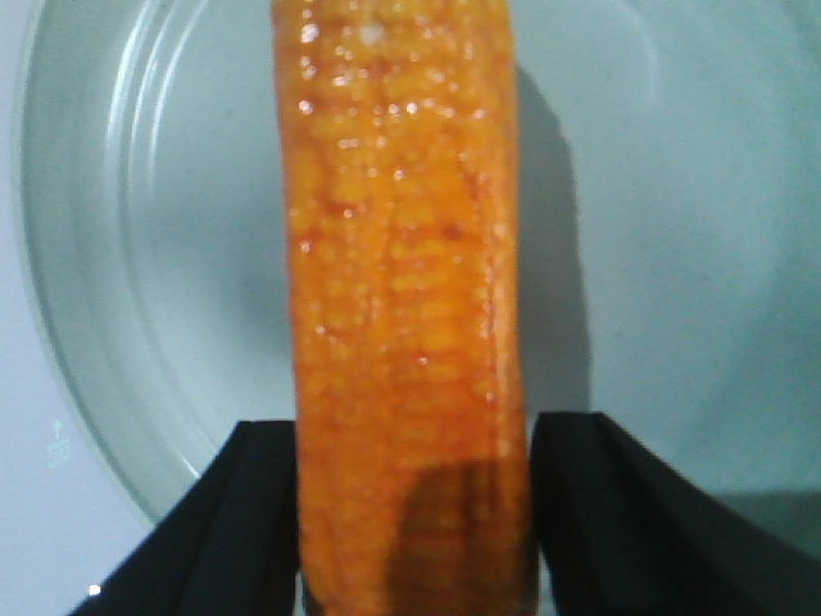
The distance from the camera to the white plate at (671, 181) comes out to 12.8 centimeters.
